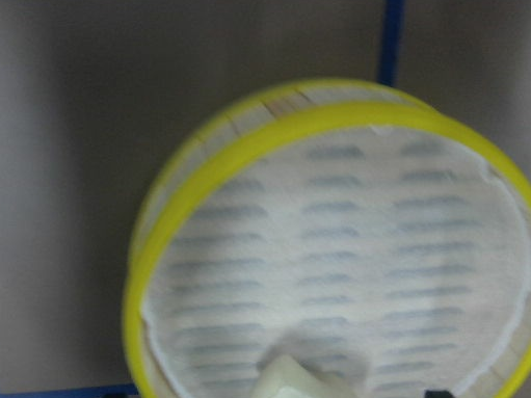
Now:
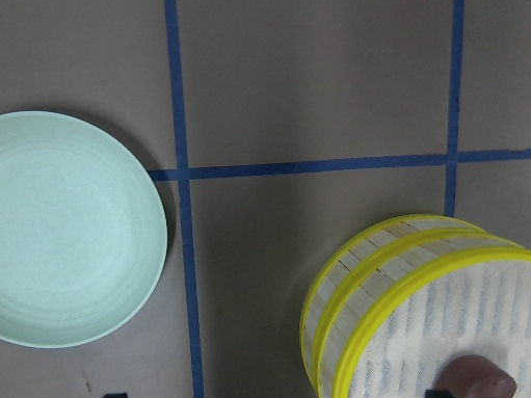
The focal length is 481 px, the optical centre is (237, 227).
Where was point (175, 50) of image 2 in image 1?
out of view
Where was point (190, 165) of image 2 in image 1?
out of view
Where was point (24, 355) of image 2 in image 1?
out of view
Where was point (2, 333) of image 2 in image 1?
out of view
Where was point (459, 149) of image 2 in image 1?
out of view
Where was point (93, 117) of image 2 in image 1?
out of view
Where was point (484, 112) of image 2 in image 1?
out of view
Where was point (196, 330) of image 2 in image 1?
out of view
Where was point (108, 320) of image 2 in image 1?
out of view
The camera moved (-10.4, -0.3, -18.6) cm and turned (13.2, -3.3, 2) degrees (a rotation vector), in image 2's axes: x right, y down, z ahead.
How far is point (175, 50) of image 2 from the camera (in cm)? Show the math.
Same point in image 1: out of view, so can't triangulate
Estimated depth ≈ 39.9 cm
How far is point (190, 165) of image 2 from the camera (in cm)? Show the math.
Same point in image 1: out of view, so can't triangulate
Estimated depth ≈ 41.9 cm
